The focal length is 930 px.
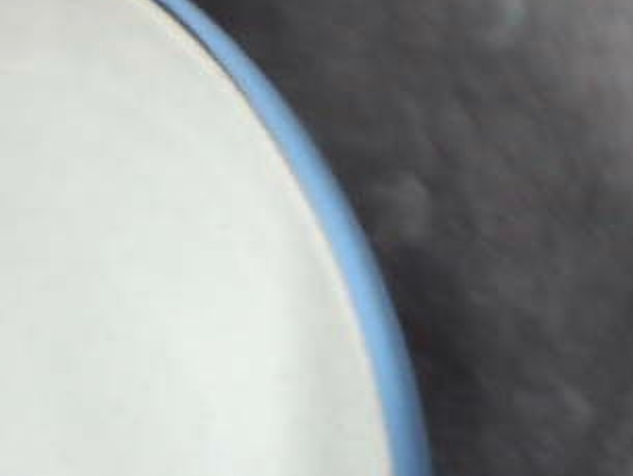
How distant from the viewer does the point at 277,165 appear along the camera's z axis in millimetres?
139

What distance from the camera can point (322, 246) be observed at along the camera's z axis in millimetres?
125

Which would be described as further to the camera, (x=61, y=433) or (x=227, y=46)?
(x=61, y=433)

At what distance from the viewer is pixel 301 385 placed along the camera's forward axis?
5.37 inches

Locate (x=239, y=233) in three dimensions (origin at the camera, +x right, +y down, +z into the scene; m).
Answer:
(-0.012, -0.001, 0.146)

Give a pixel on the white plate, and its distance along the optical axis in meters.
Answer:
(25, 371), 0.172 meters

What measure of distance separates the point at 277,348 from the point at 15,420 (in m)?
0.060

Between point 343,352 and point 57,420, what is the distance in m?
0.061

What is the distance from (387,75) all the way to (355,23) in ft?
0.048

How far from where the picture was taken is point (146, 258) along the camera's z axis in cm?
15.7

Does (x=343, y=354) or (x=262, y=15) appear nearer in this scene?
(x=343, y=354)

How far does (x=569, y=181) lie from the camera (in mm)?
178

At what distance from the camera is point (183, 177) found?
0.503 ft

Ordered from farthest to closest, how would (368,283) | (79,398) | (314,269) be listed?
(79,398)
(314,269)
(368,283)

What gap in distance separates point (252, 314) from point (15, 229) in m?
0.055

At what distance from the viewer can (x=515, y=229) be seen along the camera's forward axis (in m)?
0.180

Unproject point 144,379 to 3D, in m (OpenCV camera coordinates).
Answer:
(-0.028, 0.023, 0.155)

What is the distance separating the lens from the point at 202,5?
0.222 meters
